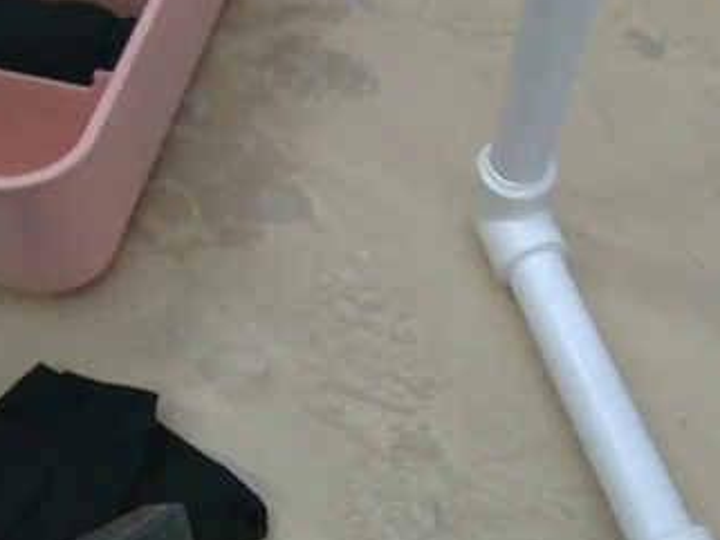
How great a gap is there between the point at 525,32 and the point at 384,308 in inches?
5.52

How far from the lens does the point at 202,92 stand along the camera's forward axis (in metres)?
0.488

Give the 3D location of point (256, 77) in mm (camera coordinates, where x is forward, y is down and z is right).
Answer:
(494, -95, -49)

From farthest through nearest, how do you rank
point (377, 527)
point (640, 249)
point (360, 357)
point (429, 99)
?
point (429, 99) > point (640, 249) > point (360, 357) > point (377, 527)

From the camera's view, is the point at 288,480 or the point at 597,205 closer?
the point at 288,480

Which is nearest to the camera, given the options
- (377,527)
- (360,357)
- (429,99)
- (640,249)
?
(377,527)

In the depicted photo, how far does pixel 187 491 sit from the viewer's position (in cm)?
36.0

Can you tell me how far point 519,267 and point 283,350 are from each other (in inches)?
4.09

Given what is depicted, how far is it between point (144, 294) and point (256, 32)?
6.38 inches

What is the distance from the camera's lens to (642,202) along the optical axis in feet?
1.495

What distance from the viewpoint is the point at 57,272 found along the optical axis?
39.8 cm

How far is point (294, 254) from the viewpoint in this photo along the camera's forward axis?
0.437 metres

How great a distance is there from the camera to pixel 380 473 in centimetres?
38.2

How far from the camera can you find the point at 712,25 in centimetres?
52.4

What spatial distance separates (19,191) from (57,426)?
8.8cm

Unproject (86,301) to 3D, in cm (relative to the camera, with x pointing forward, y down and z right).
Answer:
(42.3, 1.3, -11.2)

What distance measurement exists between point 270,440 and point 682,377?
17.5 centimetres

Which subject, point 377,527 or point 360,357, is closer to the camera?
point 377,527

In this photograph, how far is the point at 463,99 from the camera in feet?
1.602

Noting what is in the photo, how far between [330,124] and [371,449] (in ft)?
0.554

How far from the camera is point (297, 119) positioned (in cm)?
48.0

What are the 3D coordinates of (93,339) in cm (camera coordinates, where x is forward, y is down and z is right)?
(41.4, 2.9, -10.7)

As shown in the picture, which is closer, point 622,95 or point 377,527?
point 377,527
